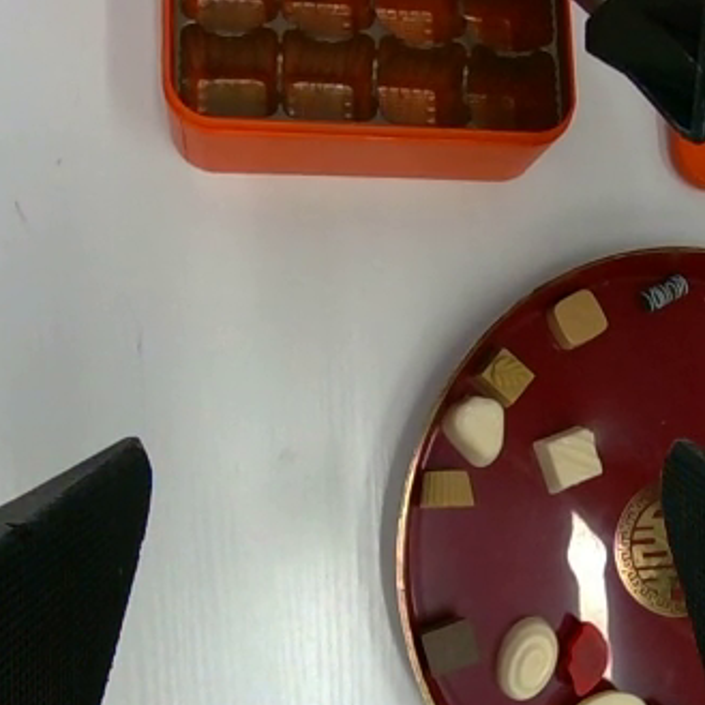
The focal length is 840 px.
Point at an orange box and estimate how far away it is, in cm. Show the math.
Pixel: (363, 56)
Edge pixels: (163, 4), (568, 16)
Span in pixels = √((568 − 163)² + (16 − 4)²) = 405 px
Physical span ≈ 18.2 cm
Distance = focal length × physical span / span in pixels = 840 × 18.2 / 405 = 37.7 cm
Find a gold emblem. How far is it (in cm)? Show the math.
Pixel: (648, 571)
Edge pixels: (630, 501), (658, 614)
Span in pixels = √((658 − 630)² + (614 − 501)²) = 116 px
Physical span ≈ 5.8 cm
Distance = focal length × physical span / span in pixels = 840 × 5.8 / 116 = 42.0 cm
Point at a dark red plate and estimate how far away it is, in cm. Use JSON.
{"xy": [667, 376], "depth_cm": 43.8}
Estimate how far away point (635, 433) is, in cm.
43.0
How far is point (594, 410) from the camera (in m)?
0.426
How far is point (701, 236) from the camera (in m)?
0.456
